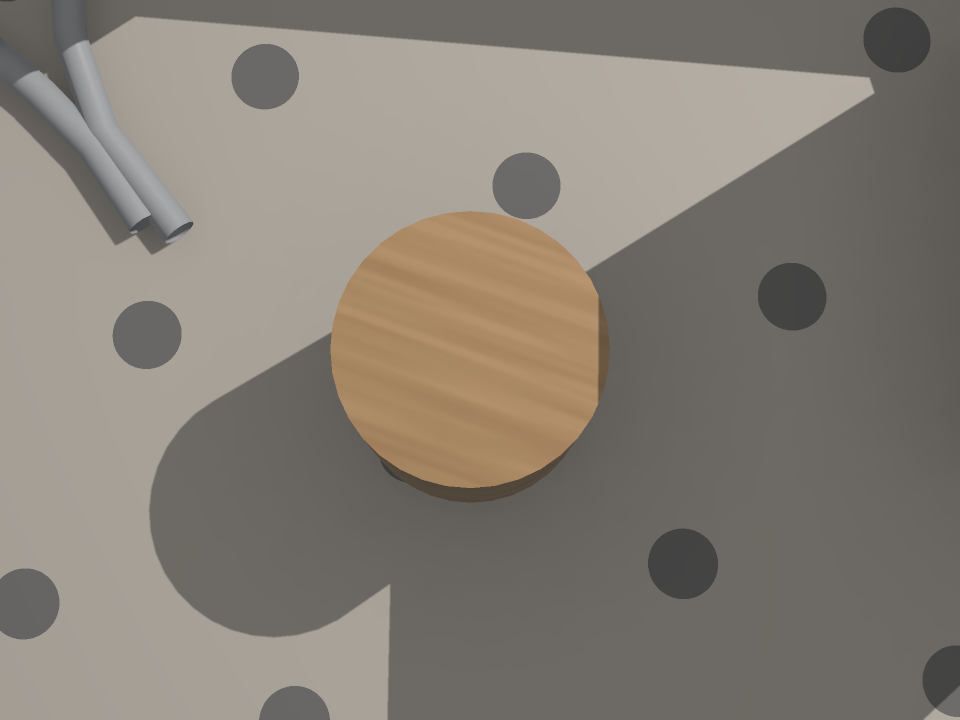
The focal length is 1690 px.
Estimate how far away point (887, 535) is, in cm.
32.6
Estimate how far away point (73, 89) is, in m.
0.331
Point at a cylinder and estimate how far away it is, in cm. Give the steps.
Pixel: (470, 354)
Edges: (371, 252), (568, 450)
Size in pixels = sqrt((568 - 371)**2 + (450 - 252)**2) = 279 px
True size ~ 4.6 cm
Distance = focal length * true size / size in pixels = 1690 * 4.6 / 279 = 27.9 cm
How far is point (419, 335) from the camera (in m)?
0.277
